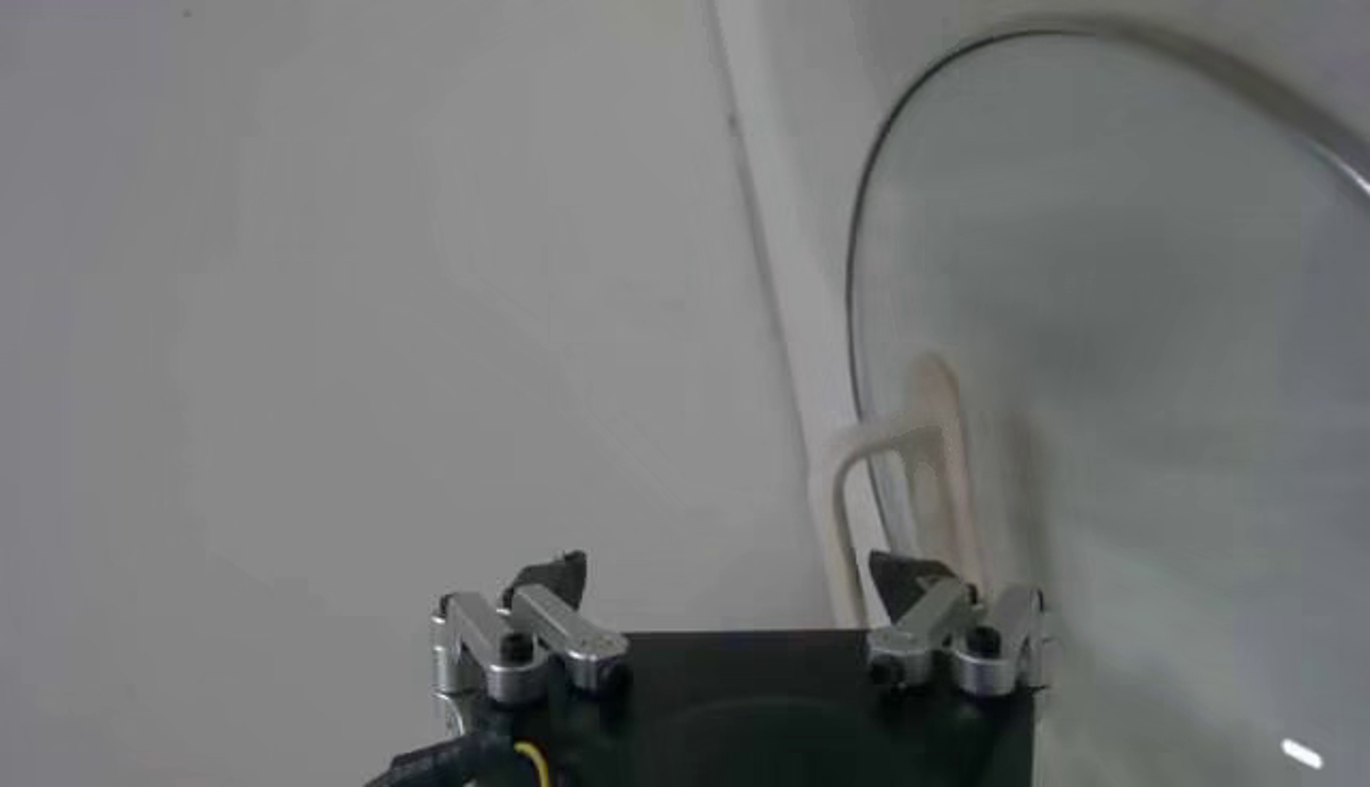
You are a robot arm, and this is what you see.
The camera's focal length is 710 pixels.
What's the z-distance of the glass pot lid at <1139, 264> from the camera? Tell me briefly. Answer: About 16.4 centimetres.
